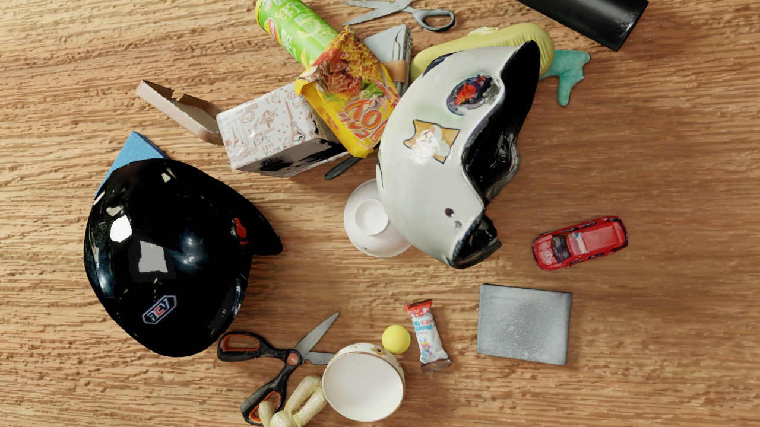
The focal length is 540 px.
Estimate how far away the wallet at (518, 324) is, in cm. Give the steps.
Opposite edges: (478, 319), (569, 329)
Real size ≈ 12.3 cm
Size in pixels = √((569 − 478)² + (329 − 319)²) = 92 px
Distance = focal length × real size / size in pixels = 540 × 12.3 / 92 = 72.2 cm
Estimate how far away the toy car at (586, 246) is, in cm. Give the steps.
Opposite edges: (533, 256), (626, 230)
Real size ≈ 12.5 cm
Size in pixels = √((626 − 533)² + (256 − 230)²) = 97 px
Distance = focal length × real size / size in pixels = 540 × 12.5 / 97 = 69.6 cm
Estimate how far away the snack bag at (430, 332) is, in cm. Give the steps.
Opposite edges: (417, 301), (437, 370)
Real size ≈ 10.0 cm
Size in pixels = √((437 − 417)² + (370 − 301)²) = 72 px
Distance = focal length × real size / size in pixels = 540 × 10.0 / 72 = 75.0 cm
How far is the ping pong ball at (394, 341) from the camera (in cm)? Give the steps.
Opposite edges: (396, 324), (396, 354)
Real size ≈ 4.3 cm
Size in pixels = 354 − 324 = 30 px
Distance = focal length × real size / size in pixels = 540 × 4.3 / 30 = 77.4 cm
